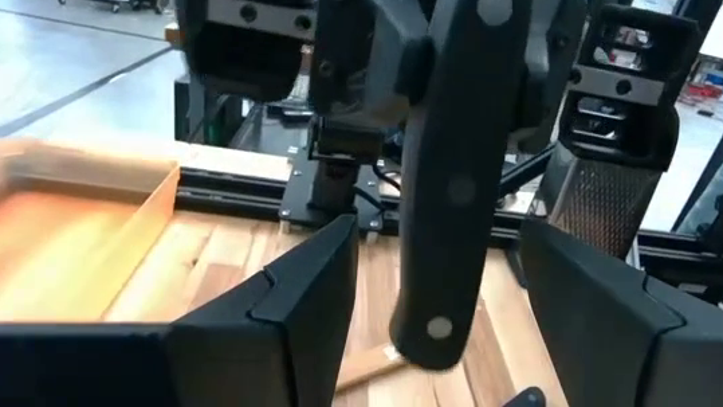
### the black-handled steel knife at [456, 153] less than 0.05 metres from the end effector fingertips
yep

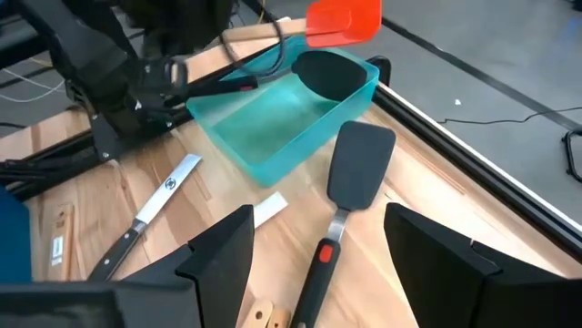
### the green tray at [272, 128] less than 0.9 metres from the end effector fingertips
yep

